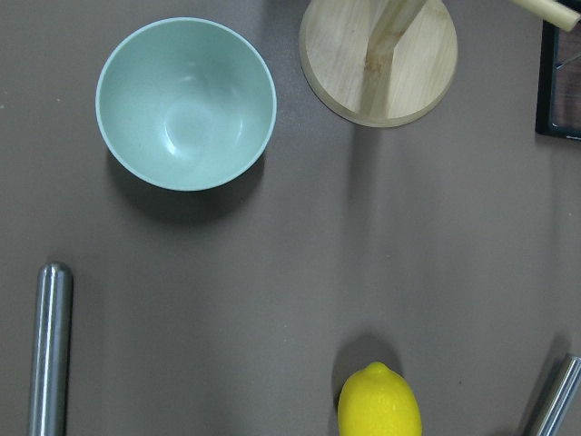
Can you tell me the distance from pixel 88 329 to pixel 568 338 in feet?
1.407

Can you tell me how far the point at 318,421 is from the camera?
36.1 centimetres

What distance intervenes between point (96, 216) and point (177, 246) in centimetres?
7.3

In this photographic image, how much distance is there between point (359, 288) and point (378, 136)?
0.140 m

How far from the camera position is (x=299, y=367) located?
363 mm

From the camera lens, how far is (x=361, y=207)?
0.381 metres

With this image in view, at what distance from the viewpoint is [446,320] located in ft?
1.245

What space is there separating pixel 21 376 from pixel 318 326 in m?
0.249

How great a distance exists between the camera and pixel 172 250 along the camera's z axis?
36.1 cm

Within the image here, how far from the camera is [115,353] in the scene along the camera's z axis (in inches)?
13.72

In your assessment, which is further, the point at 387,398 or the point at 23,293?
the point at 23,293

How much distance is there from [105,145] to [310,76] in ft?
0.626

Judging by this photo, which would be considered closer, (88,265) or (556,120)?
(88,265)

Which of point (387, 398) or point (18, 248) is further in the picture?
point (18, 248)

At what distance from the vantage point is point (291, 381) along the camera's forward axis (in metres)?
0.361

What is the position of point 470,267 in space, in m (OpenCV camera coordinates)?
(0.165, 0.047, 0.386)

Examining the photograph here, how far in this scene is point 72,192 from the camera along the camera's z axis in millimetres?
357

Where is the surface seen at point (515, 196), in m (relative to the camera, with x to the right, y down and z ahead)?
(0.211, -0.019, 0.396)

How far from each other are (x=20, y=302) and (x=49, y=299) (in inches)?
1.45

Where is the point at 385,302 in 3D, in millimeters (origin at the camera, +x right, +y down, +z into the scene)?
(84, 77, 375)

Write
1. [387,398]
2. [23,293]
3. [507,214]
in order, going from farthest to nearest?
[507,214], [23,293], [387,398]

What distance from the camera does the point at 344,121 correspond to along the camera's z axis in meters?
0.387

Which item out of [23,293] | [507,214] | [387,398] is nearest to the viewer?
[387,398]
